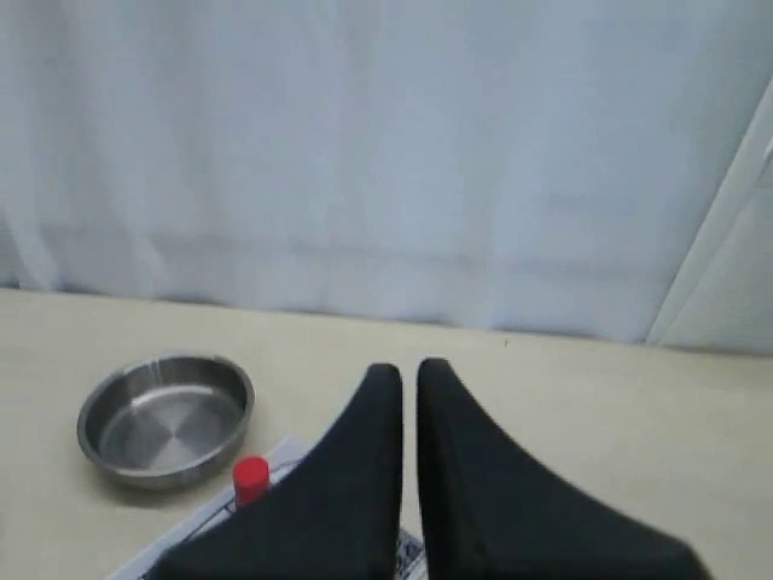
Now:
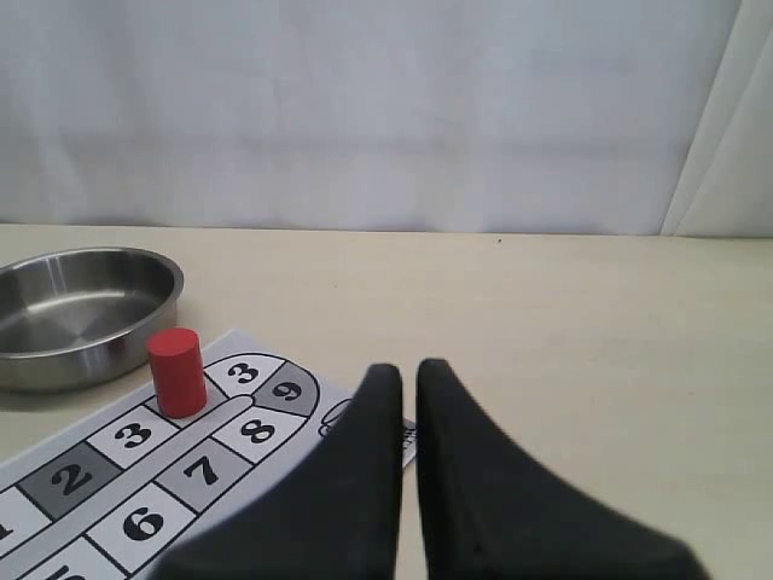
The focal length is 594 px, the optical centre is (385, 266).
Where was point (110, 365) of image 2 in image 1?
[202, 472]
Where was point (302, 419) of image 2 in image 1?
hidden
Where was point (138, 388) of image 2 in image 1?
[222, 492]
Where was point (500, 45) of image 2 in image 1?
[520, 195]
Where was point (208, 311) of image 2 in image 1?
[269, 409]
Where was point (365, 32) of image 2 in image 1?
[407, 178]
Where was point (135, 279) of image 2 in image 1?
[218, 378]
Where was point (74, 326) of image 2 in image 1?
[170, 423]
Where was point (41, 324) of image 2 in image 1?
[144, 418]
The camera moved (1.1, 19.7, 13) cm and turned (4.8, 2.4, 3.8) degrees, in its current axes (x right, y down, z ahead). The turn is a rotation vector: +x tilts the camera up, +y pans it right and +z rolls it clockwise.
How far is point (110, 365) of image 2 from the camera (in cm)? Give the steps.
Match in image 1: (202, 472)
Lens distortion: small
Without the rotation = (202, 472) rotated by (-4.8, -2.4, -3.8) degrees = (184, 546)
Disparity in y = 546 - 365 = 181 px
Pixels from centre = 546 - 266 = 280 px
Depth = (focal length · move down - pixels from centre · move ahead) / disparity = (594 · 19.7 - 280 · 13) / 181 = (11701.8 - 3640) / 181 = 8061.8 / 181 = 44.5 cm
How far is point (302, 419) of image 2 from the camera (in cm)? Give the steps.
Match in image 1: hidden, so can't triangulate
Depth by eye ≈ 42.7 cm
